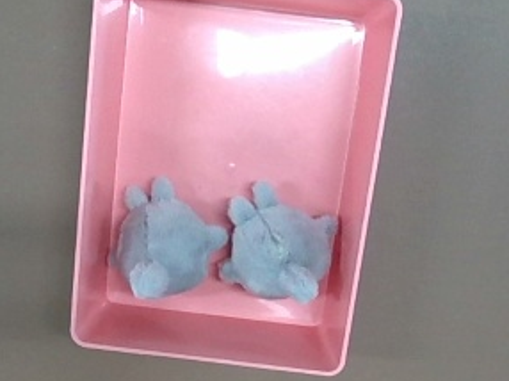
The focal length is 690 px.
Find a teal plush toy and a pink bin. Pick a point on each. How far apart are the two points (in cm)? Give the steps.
Teal plush toy: at (282, 244), depth: about 62.6 cm
Pink bin: at (234, 81), depth: about 64.5 cm
Difference in the image plane: about 15.9 cm
Depth difference = 64.5 - 62.6 = 1.9 cm
Total distance = sqrt(difference in the image plane^2 + depth difference^2) = sqrt(15.9^2 + 1.9^2) = 16.0 cm
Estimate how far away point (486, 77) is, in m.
0.635
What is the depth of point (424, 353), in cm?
70.0
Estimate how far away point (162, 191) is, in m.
0.655
